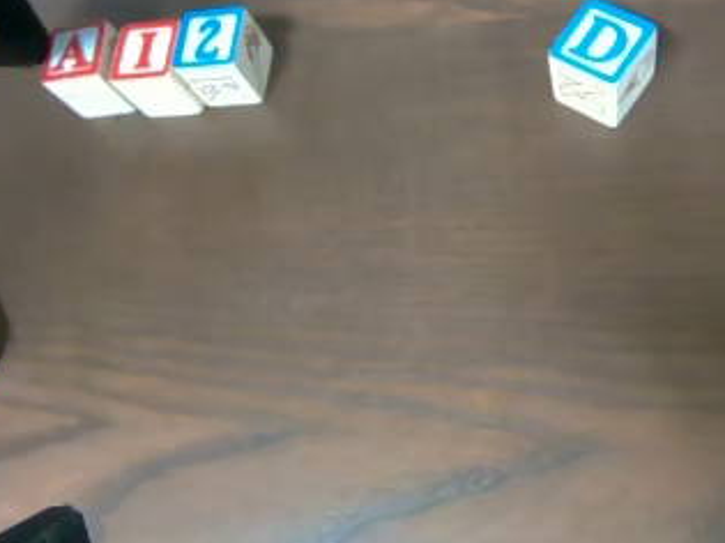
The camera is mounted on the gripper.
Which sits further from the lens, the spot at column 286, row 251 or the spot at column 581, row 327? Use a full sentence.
Checking the spot at column 581, row 327 against the spot at column 286, row 251, the farther from the camera turns out to be the spot at column 286, row 251.
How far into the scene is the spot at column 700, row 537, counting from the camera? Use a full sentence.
Seen from the camera, the spot at column 700, row 537 lies at a depth of 9.0 inches.
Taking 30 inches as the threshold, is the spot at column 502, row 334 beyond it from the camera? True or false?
false
